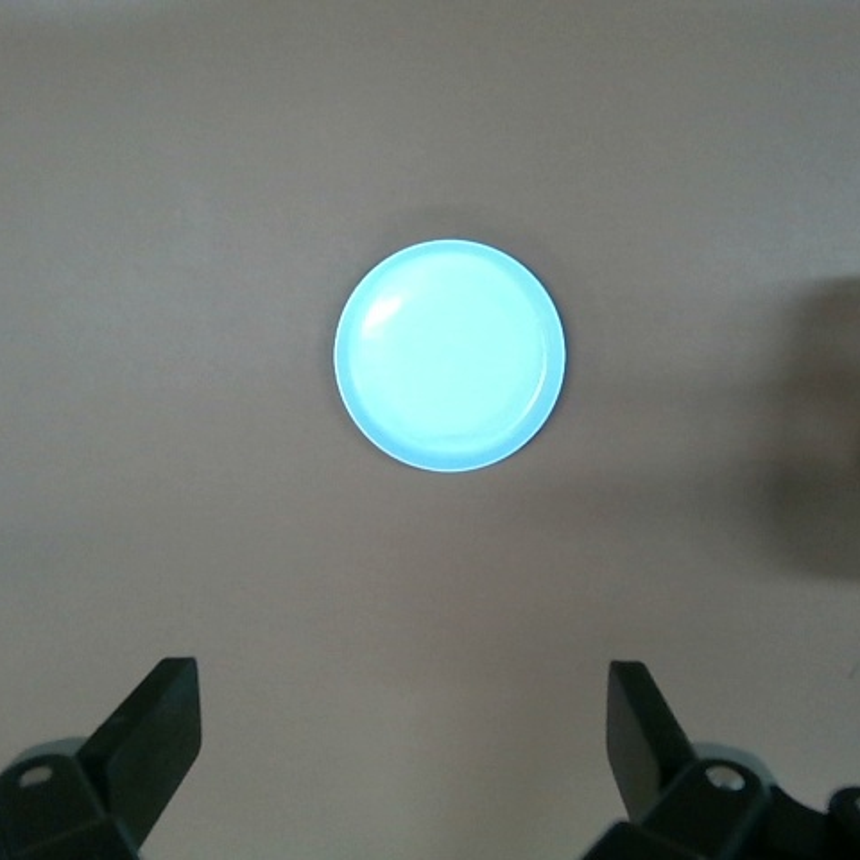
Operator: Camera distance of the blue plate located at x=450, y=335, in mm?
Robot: That's 572 millimetres.
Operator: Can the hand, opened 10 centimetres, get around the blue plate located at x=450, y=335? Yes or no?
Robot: No.
